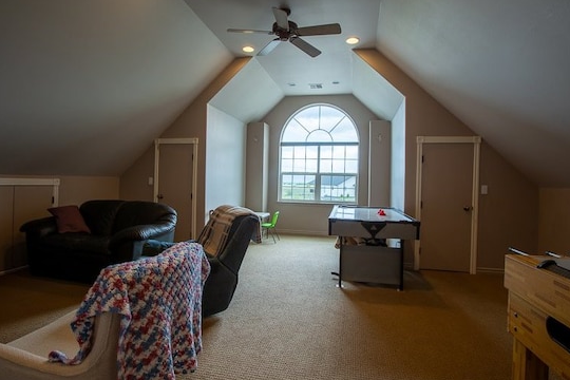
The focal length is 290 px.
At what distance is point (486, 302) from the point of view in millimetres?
3020

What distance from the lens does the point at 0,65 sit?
8.27 feet

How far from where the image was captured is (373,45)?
13.7ft

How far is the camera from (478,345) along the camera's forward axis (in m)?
2.22

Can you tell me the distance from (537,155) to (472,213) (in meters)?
1.06

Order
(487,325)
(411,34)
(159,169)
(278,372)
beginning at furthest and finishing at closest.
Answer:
(159,169)
(411,34)
(487,325)
(278,372)

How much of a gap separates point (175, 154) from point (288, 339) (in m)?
3.72

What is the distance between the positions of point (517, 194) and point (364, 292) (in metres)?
2.59

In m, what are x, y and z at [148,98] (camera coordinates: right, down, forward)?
(-1.92, -1.28, 4.08)

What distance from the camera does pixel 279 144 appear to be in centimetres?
686

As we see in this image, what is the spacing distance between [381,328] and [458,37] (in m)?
2.69

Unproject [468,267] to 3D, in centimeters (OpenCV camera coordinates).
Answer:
(251, 106, 403)

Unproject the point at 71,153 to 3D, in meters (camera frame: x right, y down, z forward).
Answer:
(-3.01, -0.52, 4.11)

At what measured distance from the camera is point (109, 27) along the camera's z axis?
9.39 ft

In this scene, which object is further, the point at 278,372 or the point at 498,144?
the point at 498,144

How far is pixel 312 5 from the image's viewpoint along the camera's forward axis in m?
3.20

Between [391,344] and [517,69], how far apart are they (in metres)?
2.46

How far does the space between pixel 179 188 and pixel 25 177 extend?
2.00 meters

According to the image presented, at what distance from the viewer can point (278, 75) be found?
5.36 meters

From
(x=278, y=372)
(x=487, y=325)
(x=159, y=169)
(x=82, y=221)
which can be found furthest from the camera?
(x=159, y=169)

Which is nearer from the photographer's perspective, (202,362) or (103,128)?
(202,362)

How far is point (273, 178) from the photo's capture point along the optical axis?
6865 millimetres
